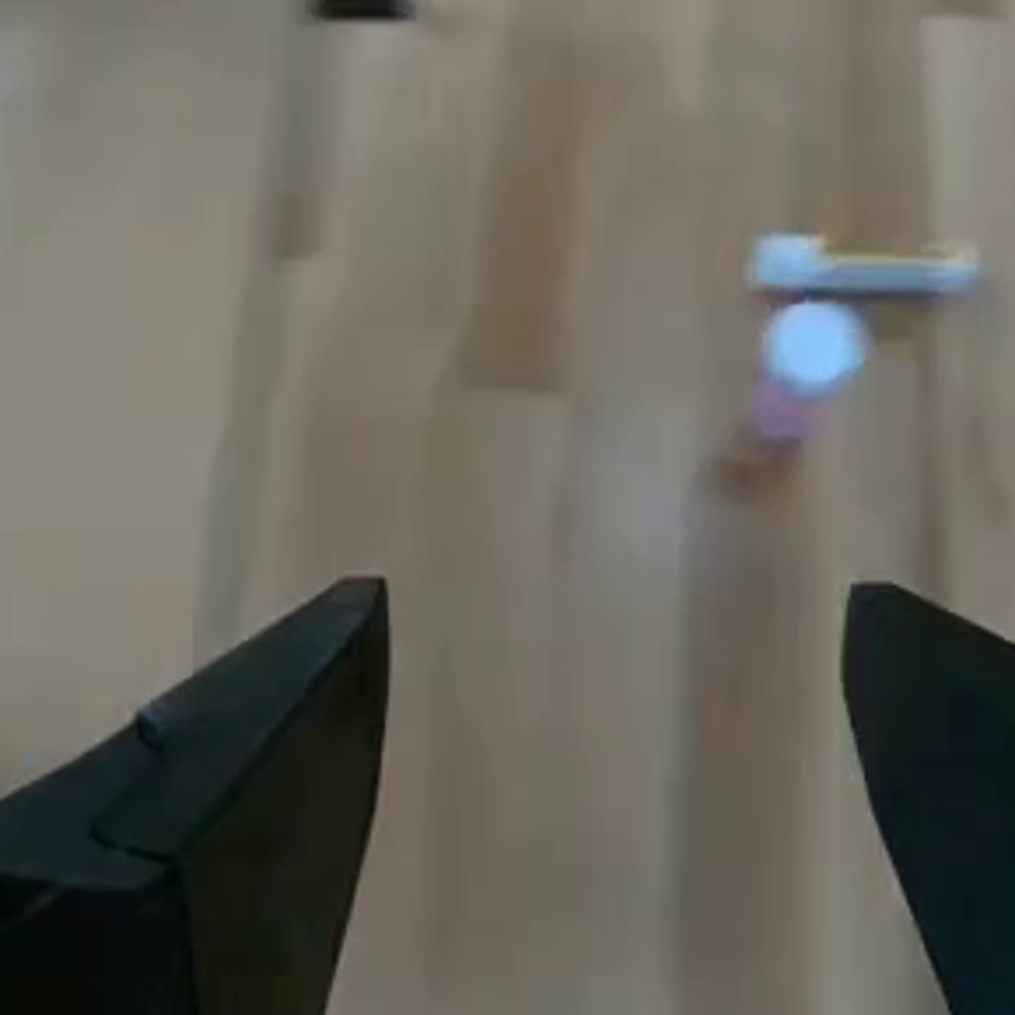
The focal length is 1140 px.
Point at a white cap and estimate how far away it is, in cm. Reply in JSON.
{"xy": [813, 341], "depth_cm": 33.3}
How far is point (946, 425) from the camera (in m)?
0.390
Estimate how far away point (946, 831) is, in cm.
8.6
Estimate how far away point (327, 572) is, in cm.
37.0
